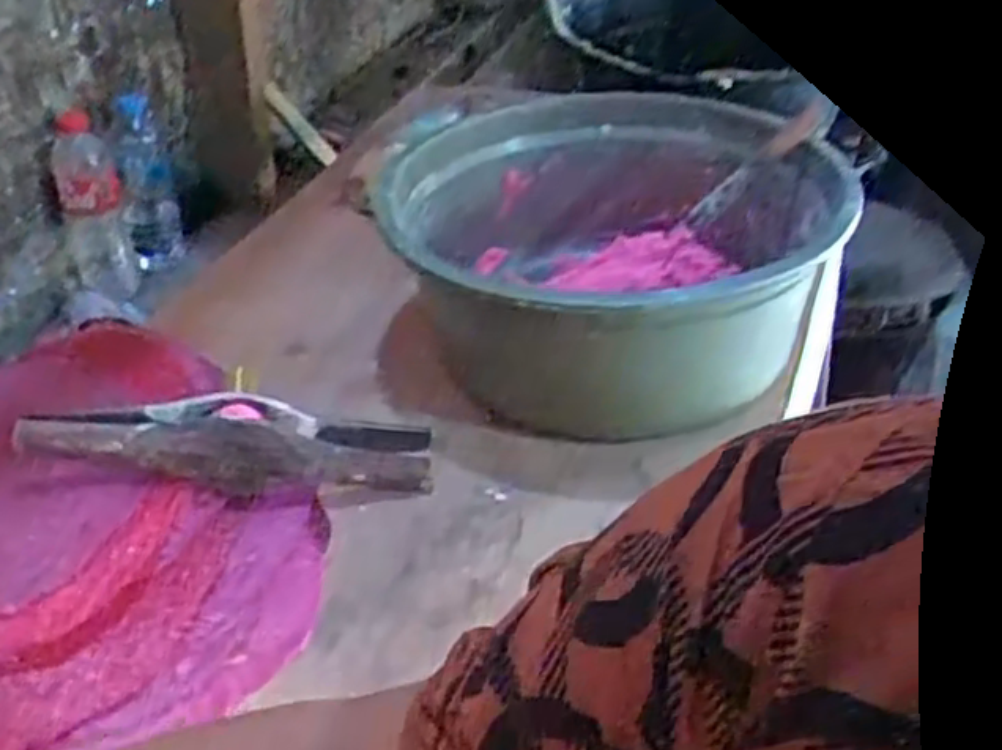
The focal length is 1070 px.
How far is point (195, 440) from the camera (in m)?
0.84
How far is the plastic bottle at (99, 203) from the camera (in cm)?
124.1
